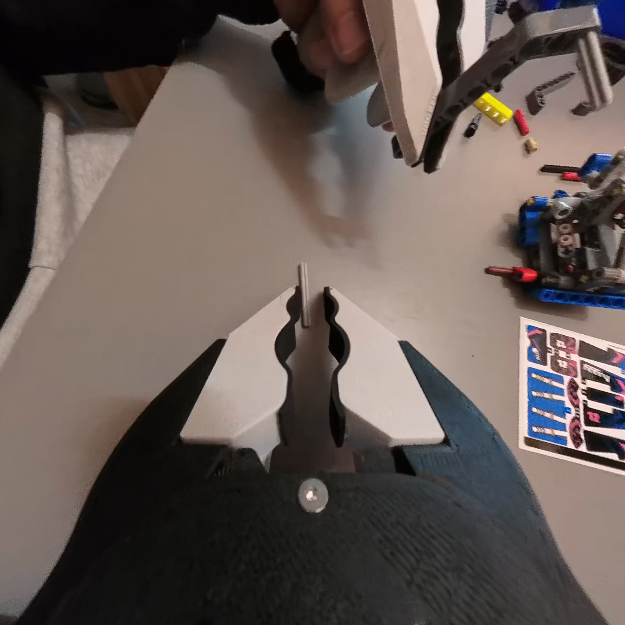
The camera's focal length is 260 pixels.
| depth excess of the surface at (84, 1) over the surface at (546, 506) | 2.8 centimeters |
| camera-to-car at (591, 243) distance | 15.7 centimeters |
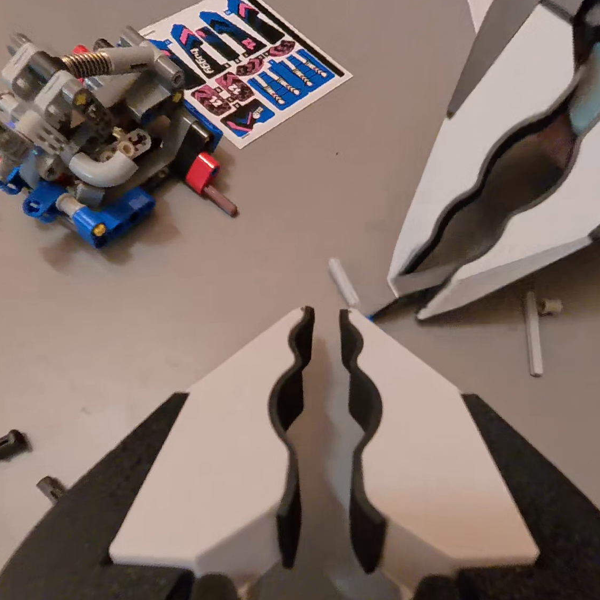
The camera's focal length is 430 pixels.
| depth excess of the surface at (590, 316) over the surface at (490, 60) | 3.5 centimeters |
| camera-to-surface at (565, 5) distance | 14.4 centimeters |
